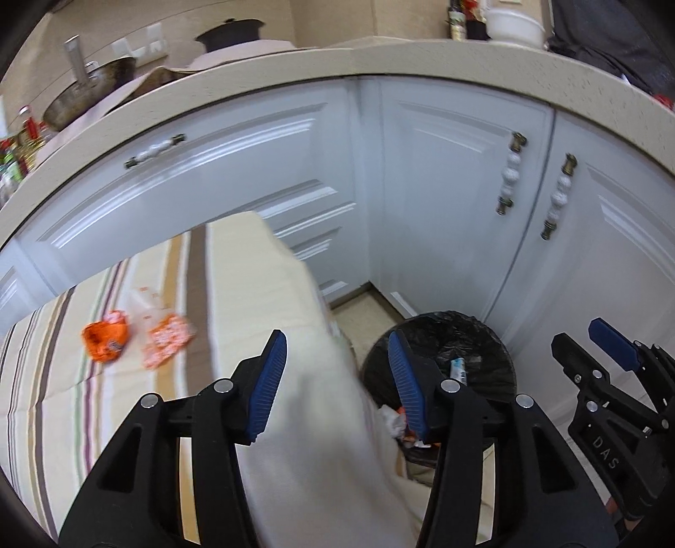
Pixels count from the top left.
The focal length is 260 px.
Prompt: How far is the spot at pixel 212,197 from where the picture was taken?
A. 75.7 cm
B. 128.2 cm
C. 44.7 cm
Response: C

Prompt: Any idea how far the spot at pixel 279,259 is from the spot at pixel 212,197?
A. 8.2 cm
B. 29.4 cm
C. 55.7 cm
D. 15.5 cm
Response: B

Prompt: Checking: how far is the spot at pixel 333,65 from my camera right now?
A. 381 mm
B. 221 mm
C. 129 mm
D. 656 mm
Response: A

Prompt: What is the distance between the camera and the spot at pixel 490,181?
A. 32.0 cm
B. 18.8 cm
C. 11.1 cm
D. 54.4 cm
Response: A

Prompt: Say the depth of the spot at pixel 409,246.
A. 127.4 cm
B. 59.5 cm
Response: B

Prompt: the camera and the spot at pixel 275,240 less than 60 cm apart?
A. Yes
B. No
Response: A

